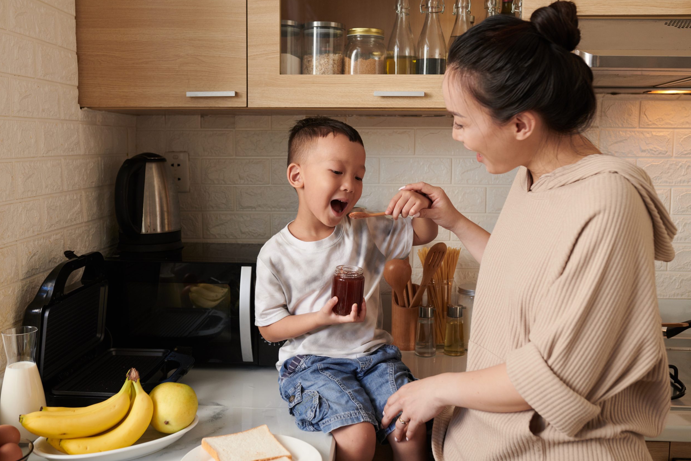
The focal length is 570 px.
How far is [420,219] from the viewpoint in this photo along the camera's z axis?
1376 millimetres

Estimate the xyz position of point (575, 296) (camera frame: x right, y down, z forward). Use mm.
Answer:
(331, 95, 819)

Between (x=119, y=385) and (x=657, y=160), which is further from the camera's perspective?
(x=657, y=160)

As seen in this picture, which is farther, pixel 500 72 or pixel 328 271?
pixel 328 271

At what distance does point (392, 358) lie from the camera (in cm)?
139

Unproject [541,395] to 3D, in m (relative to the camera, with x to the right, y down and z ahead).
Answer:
(0.29, 0.25, 0.85)

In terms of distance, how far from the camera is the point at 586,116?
939 millimetres

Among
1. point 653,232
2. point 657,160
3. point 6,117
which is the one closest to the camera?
point 653,232

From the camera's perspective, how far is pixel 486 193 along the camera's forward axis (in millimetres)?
1923

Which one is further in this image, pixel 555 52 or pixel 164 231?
pixel 164 231

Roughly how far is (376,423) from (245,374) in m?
0.50

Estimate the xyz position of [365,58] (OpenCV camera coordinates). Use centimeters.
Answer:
(5, -48, 158)

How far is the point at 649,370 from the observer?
34.3 inches

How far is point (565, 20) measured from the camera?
0.91m

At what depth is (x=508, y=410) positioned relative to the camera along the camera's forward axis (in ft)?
3.06

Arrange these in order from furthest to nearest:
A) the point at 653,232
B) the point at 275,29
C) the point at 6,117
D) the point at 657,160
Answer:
the point at 657,160 > the point at 275,29 > the point at 6,117 > the point at 653,232

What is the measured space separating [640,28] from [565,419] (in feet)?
3.63

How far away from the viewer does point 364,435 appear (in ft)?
3.89

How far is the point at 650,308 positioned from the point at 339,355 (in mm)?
714

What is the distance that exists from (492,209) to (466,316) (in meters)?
0.38

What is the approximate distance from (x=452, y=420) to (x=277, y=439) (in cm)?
36

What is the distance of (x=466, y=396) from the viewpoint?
0.96 meters

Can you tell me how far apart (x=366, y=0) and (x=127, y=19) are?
2.19 ft
